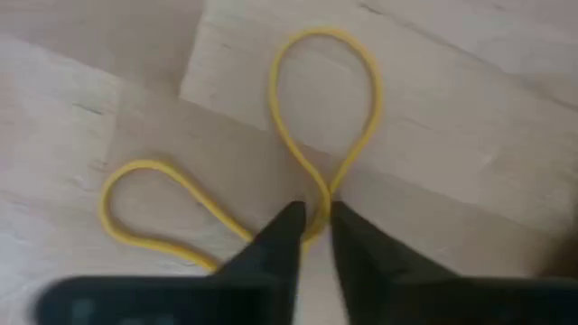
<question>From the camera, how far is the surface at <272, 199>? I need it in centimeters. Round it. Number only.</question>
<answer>9</answer>
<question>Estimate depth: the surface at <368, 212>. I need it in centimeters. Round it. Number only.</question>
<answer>10</answer>
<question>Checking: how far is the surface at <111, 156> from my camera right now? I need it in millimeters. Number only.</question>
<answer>78</answer>
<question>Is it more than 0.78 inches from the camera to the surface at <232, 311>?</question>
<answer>Yes</answer>
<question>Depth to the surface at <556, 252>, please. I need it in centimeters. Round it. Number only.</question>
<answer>12</answer>
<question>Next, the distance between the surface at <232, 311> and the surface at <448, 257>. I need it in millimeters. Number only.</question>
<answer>101</answer>
